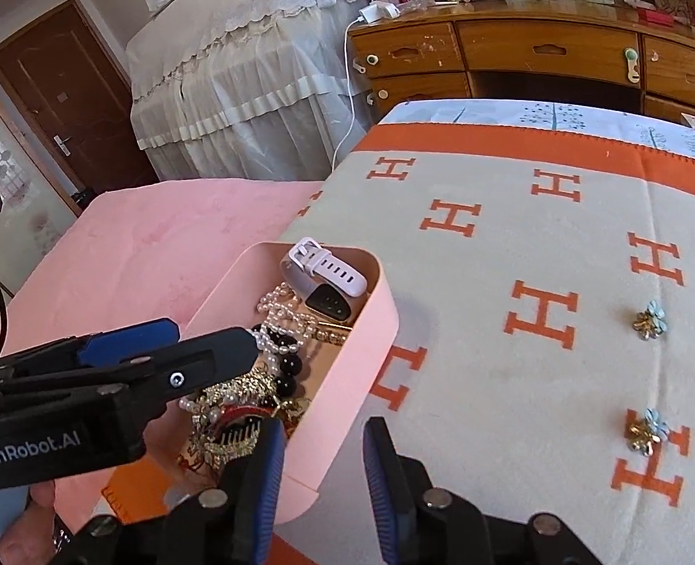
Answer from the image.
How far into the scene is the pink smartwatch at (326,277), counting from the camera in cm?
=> 22.5 cm
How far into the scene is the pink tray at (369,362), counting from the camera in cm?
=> 21.2 cm
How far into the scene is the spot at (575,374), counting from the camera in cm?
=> 17.8 cm
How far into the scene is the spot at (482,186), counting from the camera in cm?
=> 32.2 cm
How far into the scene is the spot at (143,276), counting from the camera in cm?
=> 72.5 cm
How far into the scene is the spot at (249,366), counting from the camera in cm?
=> 13.8 cm
